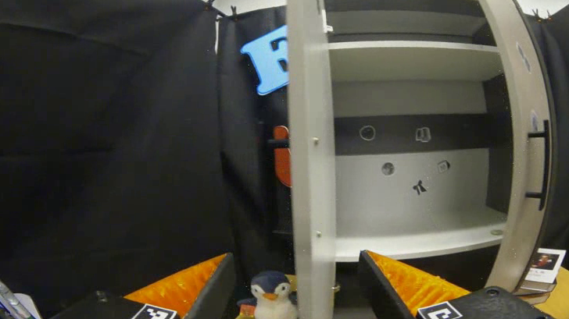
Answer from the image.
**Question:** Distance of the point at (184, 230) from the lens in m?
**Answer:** 0.902

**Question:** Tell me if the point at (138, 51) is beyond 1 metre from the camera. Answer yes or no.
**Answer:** No.

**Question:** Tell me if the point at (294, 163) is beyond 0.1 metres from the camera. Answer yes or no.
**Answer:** Yes.

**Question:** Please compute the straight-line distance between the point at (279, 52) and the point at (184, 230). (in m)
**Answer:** 0.943

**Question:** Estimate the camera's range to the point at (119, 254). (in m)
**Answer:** 0.653

